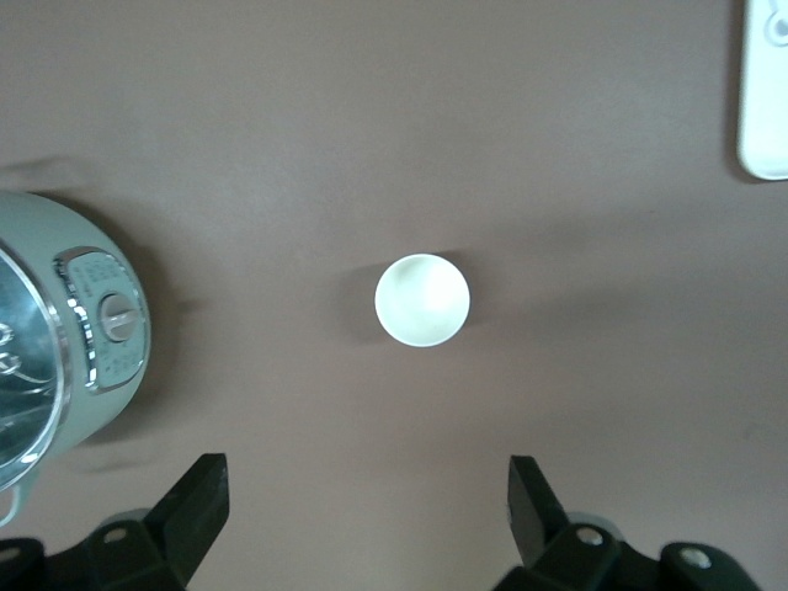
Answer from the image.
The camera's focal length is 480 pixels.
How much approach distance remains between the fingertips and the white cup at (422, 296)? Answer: The white cup at (422, 296) is 10.4 in ahead.
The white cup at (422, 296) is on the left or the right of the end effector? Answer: Right, as far as I can tell.
